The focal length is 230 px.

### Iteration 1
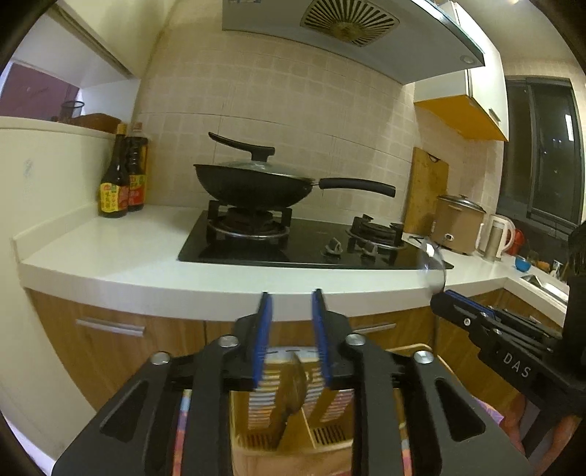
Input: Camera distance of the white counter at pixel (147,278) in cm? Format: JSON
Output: {"value_cm": 27.2}

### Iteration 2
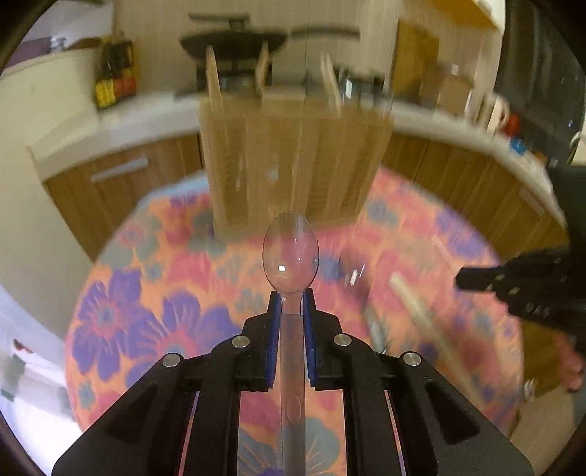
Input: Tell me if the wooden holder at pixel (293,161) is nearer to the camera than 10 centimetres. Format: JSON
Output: {"value": false}
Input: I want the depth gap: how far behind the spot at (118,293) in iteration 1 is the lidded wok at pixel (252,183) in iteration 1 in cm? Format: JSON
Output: {"value_cm": 20.3}
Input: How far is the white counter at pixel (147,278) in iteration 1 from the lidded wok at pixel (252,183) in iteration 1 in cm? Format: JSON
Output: {"value_cm": 27.7}

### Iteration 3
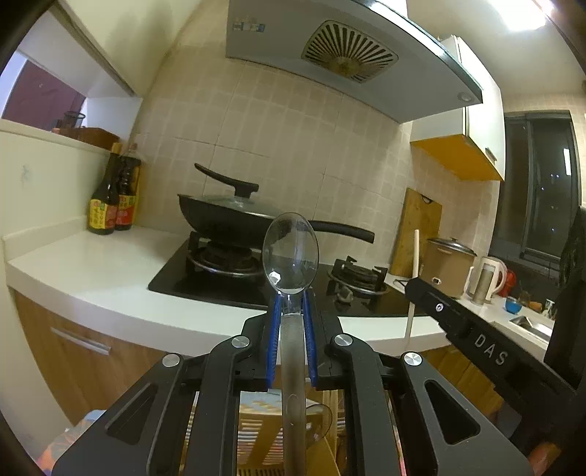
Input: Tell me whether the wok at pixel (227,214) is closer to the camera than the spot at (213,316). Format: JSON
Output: {"value": false}
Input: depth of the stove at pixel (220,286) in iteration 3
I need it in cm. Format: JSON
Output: {"value_cm": 43.5}
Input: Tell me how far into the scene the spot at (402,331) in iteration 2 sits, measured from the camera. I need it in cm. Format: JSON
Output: {"value_cm": 19.1}
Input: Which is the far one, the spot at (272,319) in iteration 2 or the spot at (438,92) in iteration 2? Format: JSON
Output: {"value": "spot at (438,92) in iteration 2"}
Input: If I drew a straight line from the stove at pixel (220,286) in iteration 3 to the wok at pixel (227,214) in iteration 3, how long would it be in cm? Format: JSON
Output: {"value_cm": 14.6}
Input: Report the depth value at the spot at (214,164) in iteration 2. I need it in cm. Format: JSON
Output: {"value_cm": 18.3}
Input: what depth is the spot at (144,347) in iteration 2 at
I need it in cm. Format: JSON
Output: {"value_cm": 15.4}
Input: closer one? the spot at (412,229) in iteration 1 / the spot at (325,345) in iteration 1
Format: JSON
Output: {"value": "spot at (325,345) in iteration 1"}
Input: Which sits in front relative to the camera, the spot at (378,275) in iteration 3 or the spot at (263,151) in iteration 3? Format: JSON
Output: {"value": "spot at (378,275) in iteration 3"}
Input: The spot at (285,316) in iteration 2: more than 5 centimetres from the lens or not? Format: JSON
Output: {"value": true}
